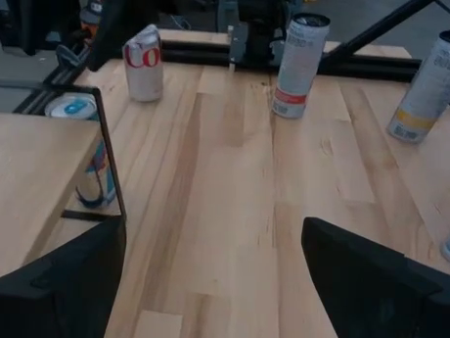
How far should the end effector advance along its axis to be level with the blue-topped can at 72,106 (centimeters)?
23.4 cm.
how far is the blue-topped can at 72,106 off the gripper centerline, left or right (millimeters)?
Roughly 135 mm to the left.
